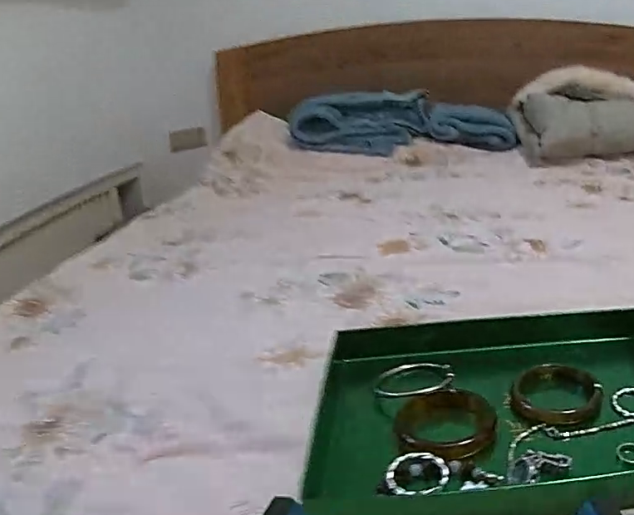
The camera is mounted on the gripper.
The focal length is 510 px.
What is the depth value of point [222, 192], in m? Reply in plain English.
Point [222, 192] sits about 1.42 m away.
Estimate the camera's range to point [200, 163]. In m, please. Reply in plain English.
Depth: 2.10 m.
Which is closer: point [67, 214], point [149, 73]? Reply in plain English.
Point [67, 214] is closer to the camera.
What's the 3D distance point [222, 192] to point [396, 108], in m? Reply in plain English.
About 0.56 m apart.
